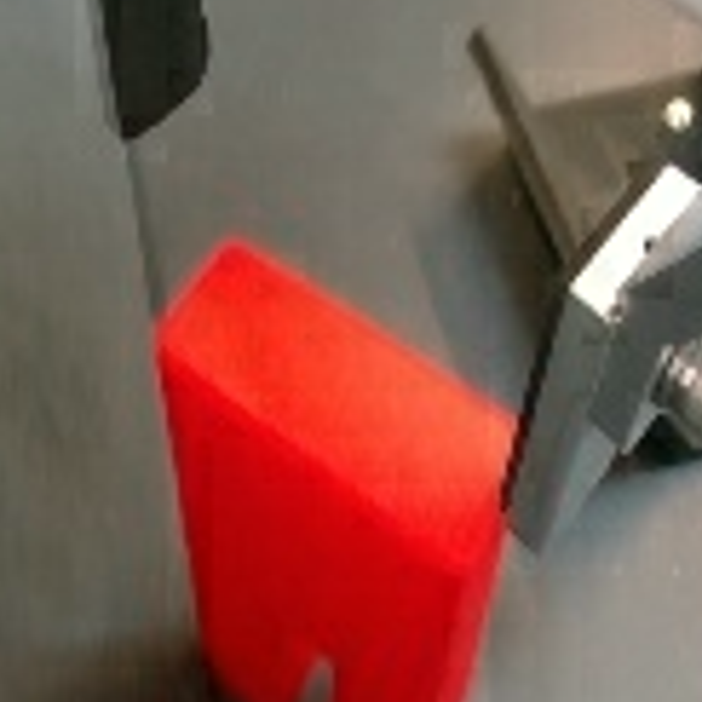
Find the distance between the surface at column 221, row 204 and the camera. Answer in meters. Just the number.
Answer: 0.32
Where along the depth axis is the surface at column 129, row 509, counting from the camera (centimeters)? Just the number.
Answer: 23
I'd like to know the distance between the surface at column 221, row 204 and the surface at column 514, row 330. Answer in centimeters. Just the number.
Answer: 11
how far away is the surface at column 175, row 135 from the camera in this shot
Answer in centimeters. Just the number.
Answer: 34
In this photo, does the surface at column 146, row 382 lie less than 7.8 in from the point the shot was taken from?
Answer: nope
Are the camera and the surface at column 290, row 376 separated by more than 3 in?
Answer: yep
